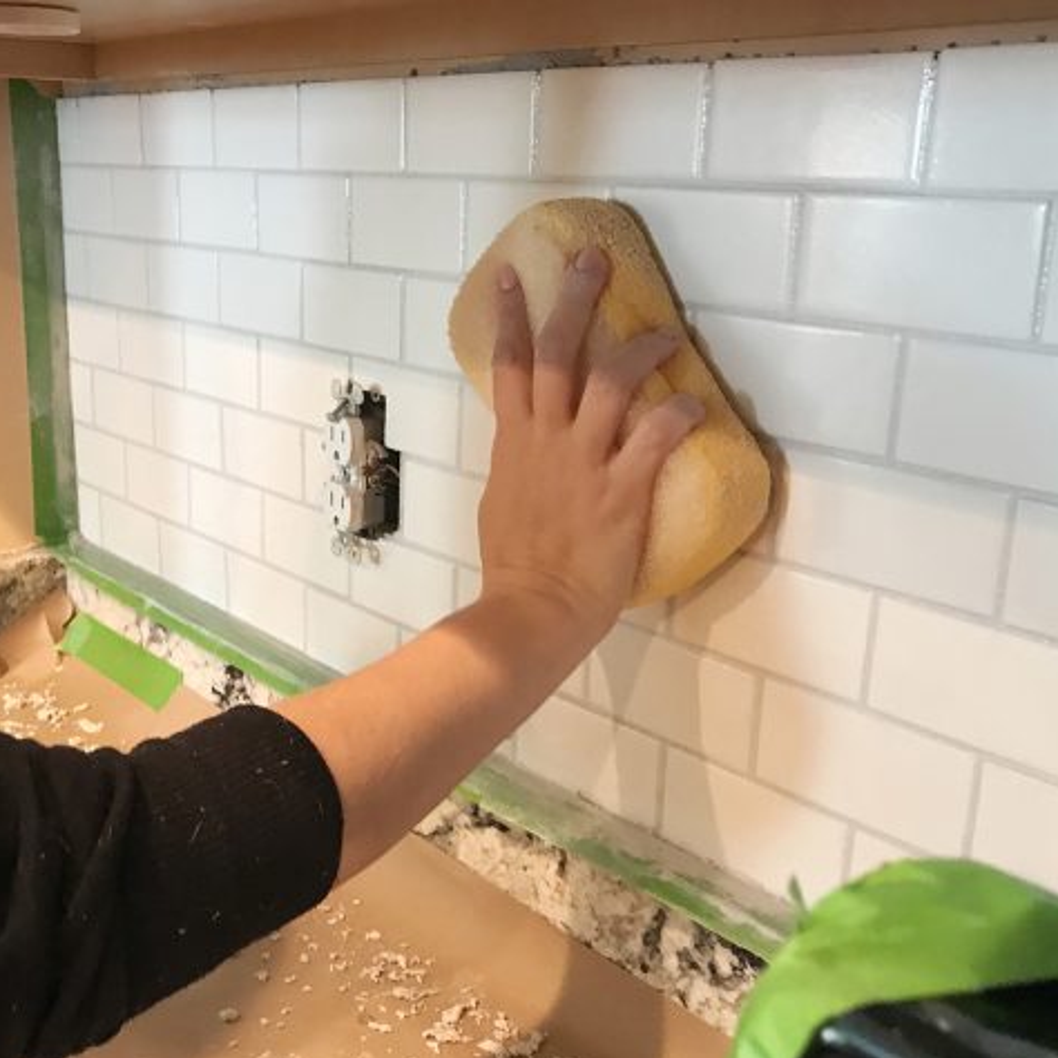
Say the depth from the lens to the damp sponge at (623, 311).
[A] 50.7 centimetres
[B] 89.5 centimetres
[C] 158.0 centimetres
B
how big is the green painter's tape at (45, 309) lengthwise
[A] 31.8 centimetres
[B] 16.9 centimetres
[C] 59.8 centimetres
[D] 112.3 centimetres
A
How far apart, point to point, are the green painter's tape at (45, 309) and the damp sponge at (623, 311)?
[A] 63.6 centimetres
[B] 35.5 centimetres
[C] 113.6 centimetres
A
